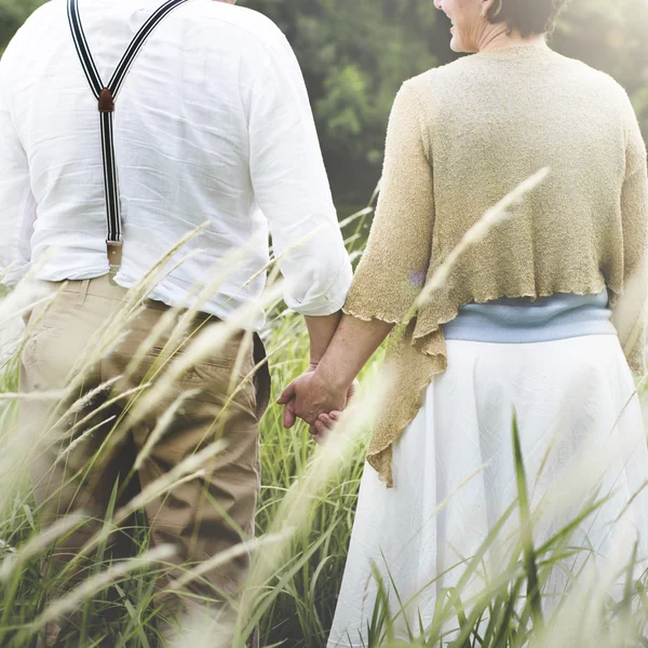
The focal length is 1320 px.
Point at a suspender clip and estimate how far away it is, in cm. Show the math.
Location: (115, 258)
Endpoints: (112, 284), (115, 241)
Span in pixels = sqrt((115 - 112)^2 + (284 - 241)^2) = 43 px
Actual span ≈ 7.1 cm
Distance from the camera = focal length * actual span / span in pixels = 1320 * 7.1 / 43 = 218.0 cm
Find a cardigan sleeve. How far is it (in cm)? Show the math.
Location: (634, 248)
Endpoints: (628, 99), (634, 369)
Span in pixels = sqrt((634 - 628)^2 + (369 - 99)^2) = 270 px
Actual span ≈ 45.9 cm
Distance from the camera = focal length * actual span / span in pixels = 1320 * 45.9 / 270 = 224.4 cm
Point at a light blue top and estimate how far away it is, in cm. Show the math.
Location: (534, 319)
Endpoints: (443, 325), (609, 312)
Span in pixels = sqrt((609 - 443)^2 + (325 - 312)^2) = 167 px
Actual span ≈ 27.7 cm
Distance from the camera = focal length * actual span / span in pixels = 1320 * 27.7 / 167 = 218.9 cm
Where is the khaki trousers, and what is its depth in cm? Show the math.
Location: (115, 448)
Endpoints: (50, 286), (238, 591)
Span in pixels = sqrt((238 - 50)^2 + (591 - 286)^2) = 358 px
Actual span ≈ 60.2 cm
Distance from the camera = focal length * actual span / span in pixels = 1320 * 60.2 / 358 = 222.0 cm
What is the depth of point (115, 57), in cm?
215.1
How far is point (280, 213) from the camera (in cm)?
219.9
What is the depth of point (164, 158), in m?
2.16
